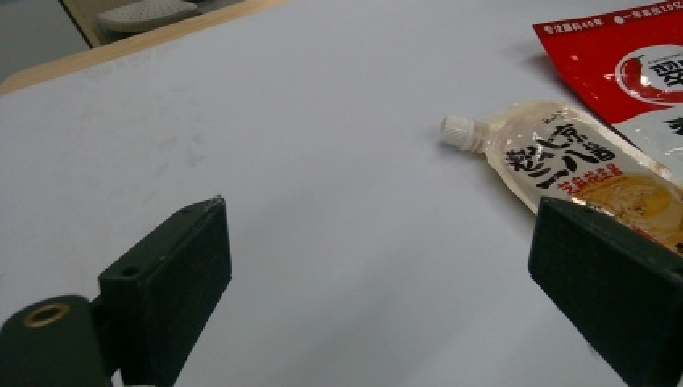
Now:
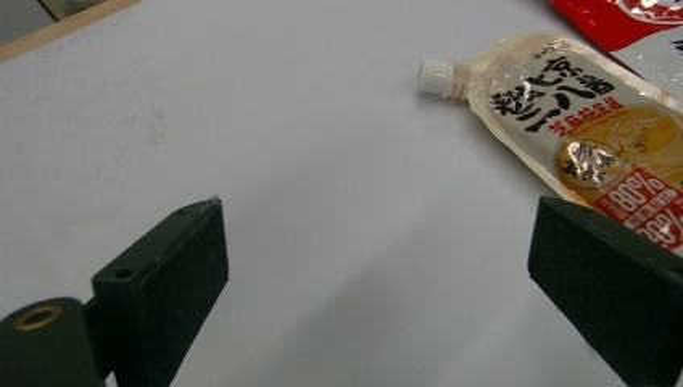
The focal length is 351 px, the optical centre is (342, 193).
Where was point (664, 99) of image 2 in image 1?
[659, 170]
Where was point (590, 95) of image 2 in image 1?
[594, 161]
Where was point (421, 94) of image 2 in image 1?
[441, 144]
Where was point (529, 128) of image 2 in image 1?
[540, 184]
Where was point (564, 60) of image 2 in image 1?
[571, 127]
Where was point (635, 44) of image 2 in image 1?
[633, 119]
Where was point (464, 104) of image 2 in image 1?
[482, 157]
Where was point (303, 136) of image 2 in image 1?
[332, 172]
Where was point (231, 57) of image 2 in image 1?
[267, 94]
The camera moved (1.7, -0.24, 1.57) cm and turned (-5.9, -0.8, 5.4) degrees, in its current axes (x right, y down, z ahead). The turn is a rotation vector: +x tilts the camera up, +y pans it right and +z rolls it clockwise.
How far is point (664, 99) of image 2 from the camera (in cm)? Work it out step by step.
In image 1: (659, 170)
Lens distortion: small
Corrected for the turn = (659, 170) rotated by (5.9, 0.8, -5.4) degrees = (668, 102)
Disparity in x = 668 - 664 = 4 px, too small to triangulate
Estimated depth ≈ 17.5 cm
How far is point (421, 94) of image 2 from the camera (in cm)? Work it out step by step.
In image 1: (441, 144)
Lens distortion: small
Corrected for the turn = (441, 144) rotated by (5.9, 0.8, -5.4) degrees = (442, 97)
Disparity in x = 442 - 421 = 21 px
Pixels from centre = 442 - 342 = 100 px
Depth = (focal length · move right - pixels from centre · move ahead) / disparity = (351 · 1.7 - 100 · 1.57) / 21 = (596.7 - 157) / 21 = 439.7 / 21 = 20.9 cm
